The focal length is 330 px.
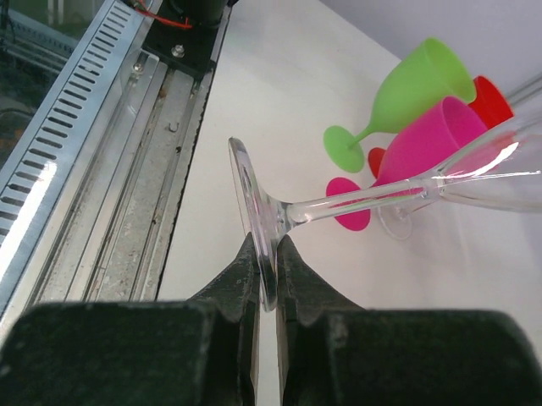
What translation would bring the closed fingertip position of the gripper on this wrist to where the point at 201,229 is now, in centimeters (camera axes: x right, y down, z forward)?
(-6.4, 0.8, 15.3)

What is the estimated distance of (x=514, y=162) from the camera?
135mm

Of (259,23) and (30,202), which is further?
(259,23)

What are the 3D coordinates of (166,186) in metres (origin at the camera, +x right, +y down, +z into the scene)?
(-0.098, -0.015, 0.302)

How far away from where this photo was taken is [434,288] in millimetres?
451

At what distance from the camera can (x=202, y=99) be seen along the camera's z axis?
1.209ft

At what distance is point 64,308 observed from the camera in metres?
0.035

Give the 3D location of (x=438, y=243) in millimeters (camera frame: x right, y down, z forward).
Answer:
(250, 61, 499)

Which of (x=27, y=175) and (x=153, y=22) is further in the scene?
(x=153, y=22)

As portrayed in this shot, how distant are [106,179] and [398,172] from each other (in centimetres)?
26.9

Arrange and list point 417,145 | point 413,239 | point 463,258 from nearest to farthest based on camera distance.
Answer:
point 417,145 < point 413,239 < point 463,258

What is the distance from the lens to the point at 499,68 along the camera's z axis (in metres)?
0.779

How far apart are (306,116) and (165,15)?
0.685ft

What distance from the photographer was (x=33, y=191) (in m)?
0.243

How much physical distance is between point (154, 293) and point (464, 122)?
0.332m

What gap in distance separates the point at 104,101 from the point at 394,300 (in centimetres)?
38.2

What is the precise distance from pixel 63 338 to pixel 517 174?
16.0cm

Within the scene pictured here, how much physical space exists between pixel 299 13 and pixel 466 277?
509mm

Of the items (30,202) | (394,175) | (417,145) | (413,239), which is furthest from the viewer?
(413,239)

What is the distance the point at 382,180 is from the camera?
354 millimetres

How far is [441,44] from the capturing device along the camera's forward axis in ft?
1.179

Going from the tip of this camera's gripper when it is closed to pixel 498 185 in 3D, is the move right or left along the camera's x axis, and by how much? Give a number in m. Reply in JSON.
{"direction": "right", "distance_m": 0.096}

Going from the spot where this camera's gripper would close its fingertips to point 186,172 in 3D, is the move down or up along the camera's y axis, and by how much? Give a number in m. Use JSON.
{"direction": "up", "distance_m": 0.046}

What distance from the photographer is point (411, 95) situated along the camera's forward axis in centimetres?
34.1

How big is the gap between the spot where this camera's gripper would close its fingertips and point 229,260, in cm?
16.5

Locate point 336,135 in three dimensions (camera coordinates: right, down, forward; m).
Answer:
(0.089, -0.096, 0.470)
